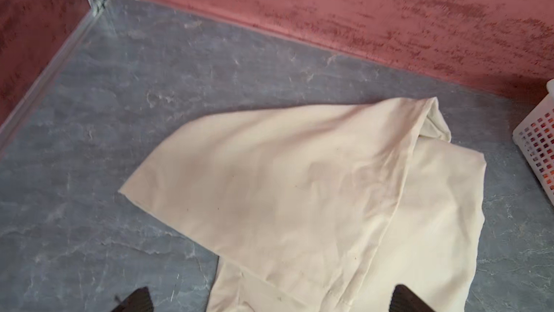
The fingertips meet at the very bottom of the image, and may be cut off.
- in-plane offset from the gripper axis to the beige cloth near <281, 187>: right by 1.9 centimetres, then down by 9.4 centimetres
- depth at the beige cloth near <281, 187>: 33.5 centimetres
